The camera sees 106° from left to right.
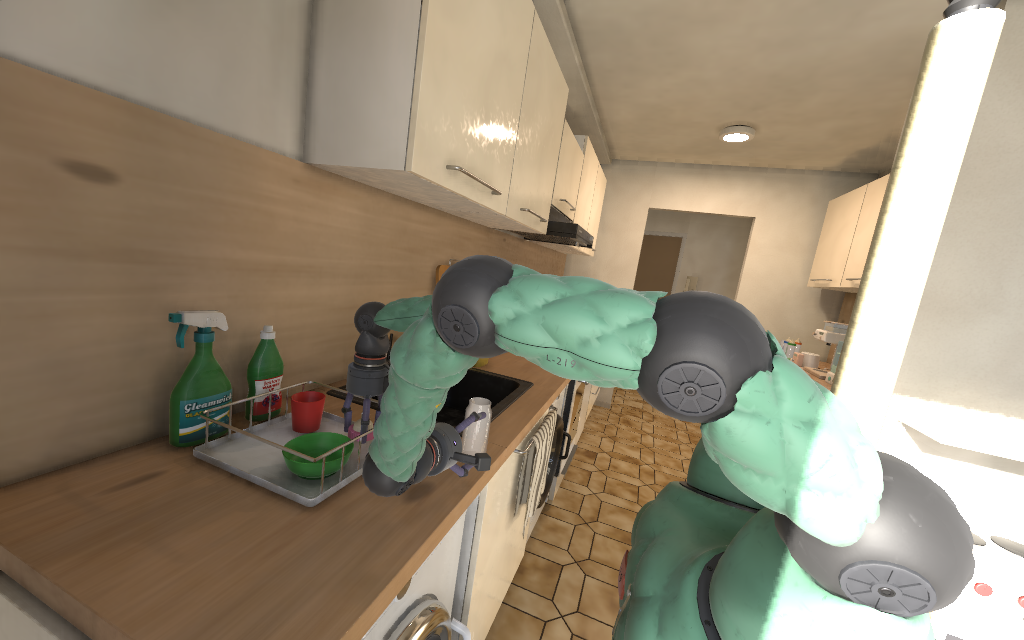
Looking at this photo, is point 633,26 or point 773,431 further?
point 633,26

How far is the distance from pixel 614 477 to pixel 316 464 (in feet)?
7.85

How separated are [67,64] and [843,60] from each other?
8.716 feet

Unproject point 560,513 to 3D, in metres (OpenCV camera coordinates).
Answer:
(0.275, 1.097, 2.180)

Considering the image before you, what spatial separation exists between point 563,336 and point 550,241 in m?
2.31

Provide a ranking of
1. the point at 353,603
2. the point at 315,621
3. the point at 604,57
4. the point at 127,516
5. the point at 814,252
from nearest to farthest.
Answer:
the point at 315,621, the point at 353,603, the point at 127,516, the point at 604,57, the point at 814,252

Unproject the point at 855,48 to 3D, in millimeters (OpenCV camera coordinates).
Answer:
(1519, -1200, 1700)

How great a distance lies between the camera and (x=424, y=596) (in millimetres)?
838

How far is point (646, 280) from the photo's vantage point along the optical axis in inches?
226.52

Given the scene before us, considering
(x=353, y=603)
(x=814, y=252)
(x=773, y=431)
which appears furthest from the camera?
(x=814, y=252)

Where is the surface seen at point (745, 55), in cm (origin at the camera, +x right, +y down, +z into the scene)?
(113.2, -128.3, 186.5)

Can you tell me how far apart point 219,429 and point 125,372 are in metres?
0.19

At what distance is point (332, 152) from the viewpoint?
93.7cm

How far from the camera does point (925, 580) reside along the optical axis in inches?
9.74

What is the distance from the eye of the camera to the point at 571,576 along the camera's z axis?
1.74 meters

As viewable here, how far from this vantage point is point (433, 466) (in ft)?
2.10

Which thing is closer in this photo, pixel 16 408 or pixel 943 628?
pixel 16 408

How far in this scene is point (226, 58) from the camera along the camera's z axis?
771mm

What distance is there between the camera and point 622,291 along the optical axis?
306 mm

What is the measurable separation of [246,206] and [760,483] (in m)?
1.03

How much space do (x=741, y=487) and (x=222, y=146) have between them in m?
1.03

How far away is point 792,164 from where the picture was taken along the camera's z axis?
3.22m

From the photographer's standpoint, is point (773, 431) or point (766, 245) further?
point (766, 245)
